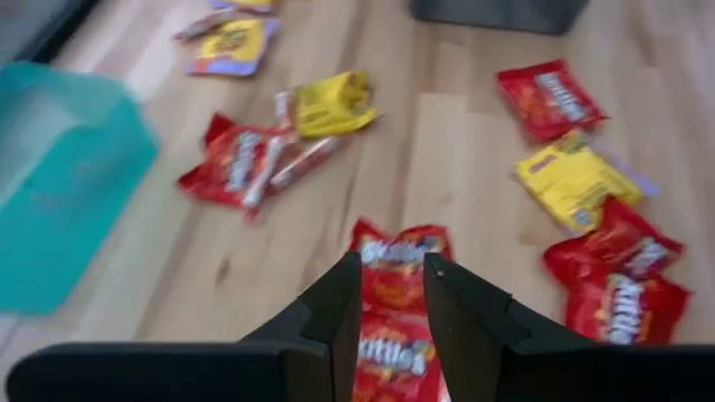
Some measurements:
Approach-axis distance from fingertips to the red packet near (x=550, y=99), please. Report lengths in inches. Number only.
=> 9.3
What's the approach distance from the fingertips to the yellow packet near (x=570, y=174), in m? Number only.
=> 0.171
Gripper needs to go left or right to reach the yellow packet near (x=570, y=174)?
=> right
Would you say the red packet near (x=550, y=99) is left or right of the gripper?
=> right
